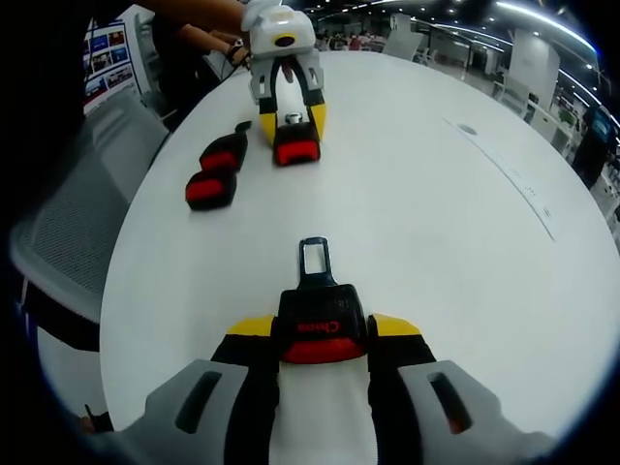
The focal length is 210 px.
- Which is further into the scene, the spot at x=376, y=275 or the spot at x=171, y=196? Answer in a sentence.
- The spot at x=171, y=196 is further.
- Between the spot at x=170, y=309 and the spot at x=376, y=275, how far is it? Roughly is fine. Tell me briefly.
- Roughly 17 centimetres in a straight line.
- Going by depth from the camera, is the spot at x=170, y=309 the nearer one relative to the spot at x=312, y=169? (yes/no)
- Yes
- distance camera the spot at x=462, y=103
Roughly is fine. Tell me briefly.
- 39 centimetres from the camera.
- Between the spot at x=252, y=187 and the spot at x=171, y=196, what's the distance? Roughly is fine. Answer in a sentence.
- They're about 12 centimetres apart.
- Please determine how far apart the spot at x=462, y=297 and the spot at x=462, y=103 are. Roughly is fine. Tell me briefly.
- 59 centimetres
